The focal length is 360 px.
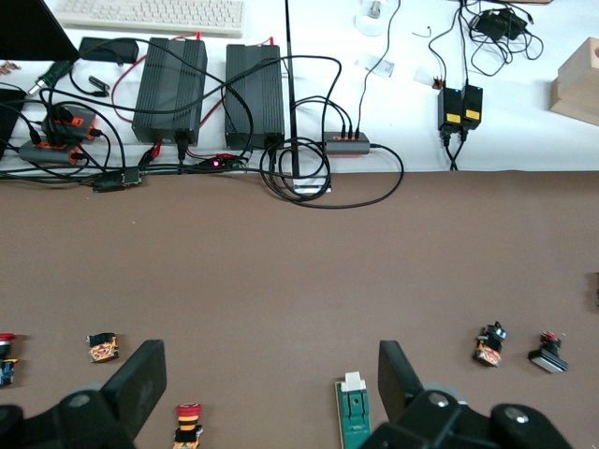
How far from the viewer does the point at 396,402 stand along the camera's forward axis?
0.12m

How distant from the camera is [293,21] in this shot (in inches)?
36.71

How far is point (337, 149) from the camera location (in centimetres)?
76.1

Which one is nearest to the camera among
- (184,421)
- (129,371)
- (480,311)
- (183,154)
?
(129,371)

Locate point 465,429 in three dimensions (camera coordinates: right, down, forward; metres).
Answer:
(0.045, 0.055, 0.099)

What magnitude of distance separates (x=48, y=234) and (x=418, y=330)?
27.47 inches

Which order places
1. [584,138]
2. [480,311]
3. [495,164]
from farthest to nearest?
[584,138] → [495,164] → [480,311]

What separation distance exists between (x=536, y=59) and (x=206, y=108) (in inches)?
34.45

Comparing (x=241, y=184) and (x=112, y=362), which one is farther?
(x=241, y=184)

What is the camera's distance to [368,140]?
76.8 cm

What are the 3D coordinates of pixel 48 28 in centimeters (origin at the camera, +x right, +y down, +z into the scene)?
(-40.3, -31.8, 57.2)

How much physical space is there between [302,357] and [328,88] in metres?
0.61

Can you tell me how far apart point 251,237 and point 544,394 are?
593mm

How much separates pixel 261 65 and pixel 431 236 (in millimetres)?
508

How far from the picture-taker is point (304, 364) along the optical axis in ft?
2.02

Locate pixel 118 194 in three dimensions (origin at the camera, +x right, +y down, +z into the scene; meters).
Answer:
(-0.356, -0.067, 0.699)

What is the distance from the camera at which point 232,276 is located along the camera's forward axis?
66.1cm

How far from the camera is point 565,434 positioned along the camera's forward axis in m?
0.61

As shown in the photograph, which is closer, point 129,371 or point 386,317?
point 129,371

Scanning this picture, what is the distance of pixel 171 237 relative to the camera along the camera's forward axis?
26.67 inches

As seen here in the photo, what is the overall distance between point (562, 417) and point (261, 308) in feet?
1.80

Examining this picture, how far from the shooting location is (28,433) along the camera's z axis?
10.0cm

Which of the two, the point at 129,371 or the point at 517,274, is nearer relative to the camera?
the point at 129,371
